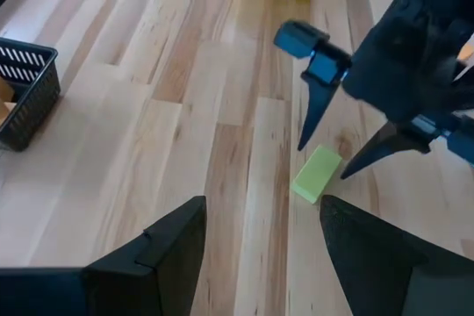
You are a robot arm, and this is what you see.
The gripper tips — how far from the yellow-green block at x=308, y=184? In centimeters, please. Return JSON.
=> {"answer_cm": 19.7}
